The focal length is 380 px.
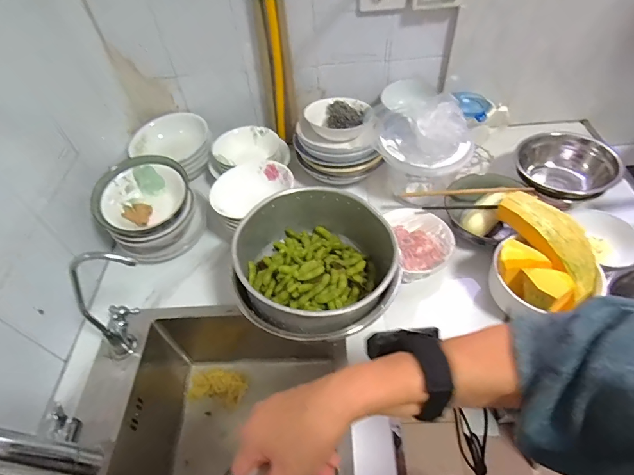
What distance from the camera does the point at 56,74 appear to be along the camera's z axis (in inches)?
24.18

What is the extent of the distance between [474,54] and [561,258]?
0.513 m

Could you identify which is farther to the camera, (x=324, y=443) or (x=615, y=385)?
(x=324, y=443)

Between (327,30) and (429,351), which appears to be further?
(327,30)

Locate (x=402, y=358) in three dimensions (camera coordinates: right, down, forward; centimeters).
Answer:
(6.7, 9.4, 29.7)

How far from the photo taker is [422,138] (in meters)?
0.671

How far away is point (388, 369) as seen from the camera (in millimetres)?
290

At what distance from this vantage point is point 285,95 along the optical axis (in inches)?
32.21

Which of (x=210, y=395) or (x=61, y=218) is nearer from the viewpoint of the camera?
(x=61, y=218)

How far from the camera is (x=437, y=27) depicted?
74.1 cm

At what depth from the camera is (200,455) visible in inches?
26.58

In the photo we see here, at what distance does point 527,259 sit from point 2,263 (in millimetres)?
709

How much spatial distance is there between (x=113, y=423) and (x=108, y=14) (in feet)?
2.344

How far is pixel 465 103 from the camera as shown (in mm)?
801

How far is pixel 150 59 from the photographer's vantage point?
2.608ft

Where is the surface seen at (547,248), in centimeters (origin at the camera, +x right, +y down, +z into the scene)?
(33.9, 1.7, 56.2)

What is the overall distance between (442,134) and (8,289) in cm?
70.1

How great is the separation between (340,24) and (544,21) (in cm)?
41.1

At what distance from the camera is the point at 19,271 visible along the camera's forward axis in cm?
52.4

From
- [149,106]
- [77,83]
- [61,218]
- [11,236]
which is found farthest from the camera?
[149,106]

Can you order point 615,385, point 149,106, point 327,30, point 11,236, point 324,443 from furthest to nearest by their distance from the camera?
1. point 149,106
2. point 327,30
3. point 11,236
4. point 324,443
5. point 615,385

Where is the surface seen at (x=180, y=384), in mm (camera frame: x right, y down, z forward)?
(-263, 284, 736)

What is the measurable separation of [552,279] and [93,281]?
743 millimetres
